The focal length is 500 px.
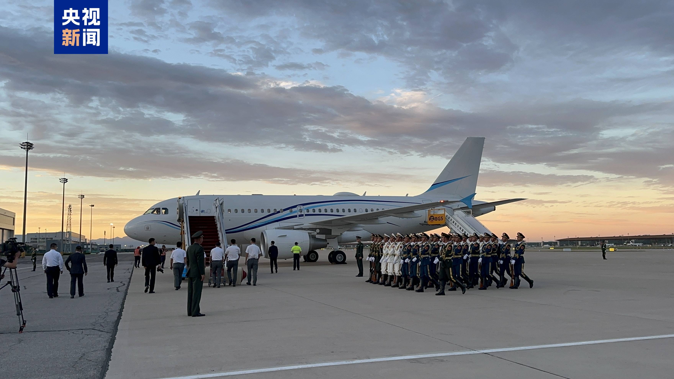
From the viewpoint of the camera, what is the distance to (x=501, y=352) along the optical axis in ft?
19.9

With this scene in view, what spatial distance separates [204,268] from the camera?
11.0m

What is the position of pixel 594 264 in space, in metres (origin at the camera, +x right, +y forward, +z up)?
(12.95, 25.42, -3.78)

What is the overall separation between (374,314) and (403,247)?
4.95m

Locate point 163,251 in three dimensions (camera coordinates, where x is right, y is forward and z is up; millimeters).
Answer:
(-8286, 24141, -2963)

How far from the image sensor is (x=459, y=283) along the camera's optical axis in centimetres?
1291

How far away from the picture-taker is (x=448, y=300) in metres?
11.6

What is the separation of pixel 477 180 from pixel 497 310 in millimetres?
22936

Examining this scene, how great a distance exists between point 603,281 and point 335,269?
36.5 feet

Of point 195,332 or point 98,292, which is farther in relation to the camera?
point 98,292

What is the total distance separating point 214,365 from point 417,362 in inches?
89.4

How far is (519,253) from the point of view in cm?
1366

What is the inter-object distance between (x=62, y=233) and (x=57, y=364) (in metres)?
67.3

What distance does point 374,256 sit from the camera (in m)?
16.0

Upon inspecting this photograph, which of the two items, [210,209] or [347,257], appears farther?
[347,257]

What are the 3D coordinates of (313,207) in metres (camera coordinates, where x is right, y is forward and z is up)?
(-1.27, 27.78, -0.99)

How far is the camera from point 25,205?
4353 centimetres

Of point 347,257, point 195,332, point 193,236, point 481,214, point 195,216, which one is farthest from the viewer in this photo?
point 347,257

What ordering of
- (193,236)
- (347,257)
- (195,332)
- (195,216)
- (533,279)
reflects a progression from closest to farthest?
(195,332) < (193,236) < (533,279) < (195,216) < (347,257)

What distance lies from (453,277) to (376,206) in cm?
1635

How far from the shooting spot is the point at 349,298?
12.0 meters

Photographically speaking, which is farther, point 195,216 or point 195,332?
point 195,216

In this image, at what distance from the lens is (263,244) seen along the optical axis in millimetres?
23984
